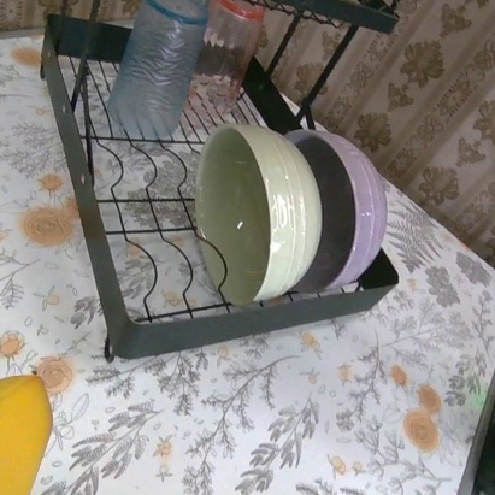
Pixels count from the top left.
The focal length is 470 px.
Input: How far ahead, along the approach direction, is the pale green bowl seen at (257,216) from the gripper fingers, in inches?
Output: 12.9 inches.
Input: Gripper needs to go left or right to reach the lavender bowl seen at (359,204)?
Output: From what I can see, right.
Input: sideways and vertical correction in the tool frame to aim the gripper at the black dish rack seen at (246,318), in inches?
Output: In gripper coordinates, pointing the fingers straight at the black dish rack seen at (246,318) calls for a shift of 0.9 inches to the left and 6.3 inches down.
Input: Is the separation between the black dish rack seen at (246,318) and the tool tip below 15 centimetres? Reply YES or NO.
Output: NO.
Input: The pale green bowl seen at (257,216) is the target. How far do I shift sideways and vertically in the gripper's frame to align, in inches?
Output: Go 0.7 inches to the left and 4.5 inches down.
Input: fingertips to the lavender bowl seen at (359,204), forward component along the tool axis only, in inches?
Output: Estimated 11.1 inches.
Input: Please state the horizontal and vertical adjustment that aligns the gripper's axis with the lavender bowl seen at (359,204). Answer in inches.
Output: Aligning the claw with the lavender bowl seen at (359,204) in the end effector's frame takes 2.7 inches to the right and 3.2 inches down.
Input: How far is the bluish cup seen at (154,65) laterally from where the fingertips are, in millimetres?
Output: My estimate is 123 millimetres to the left.
